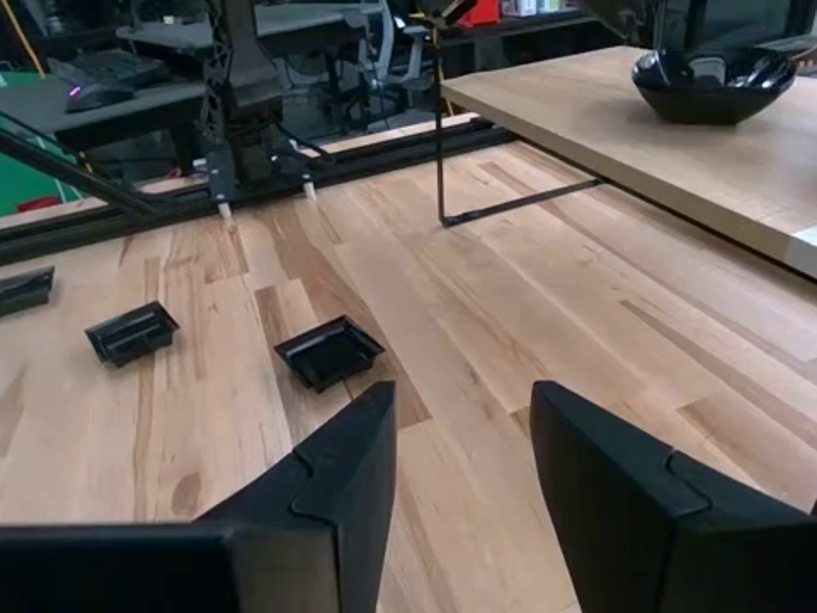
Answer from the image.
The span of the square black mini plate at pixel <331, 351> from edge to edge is 0.059 m.
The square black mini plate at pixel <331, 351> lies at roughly 0.404 m from the camera.
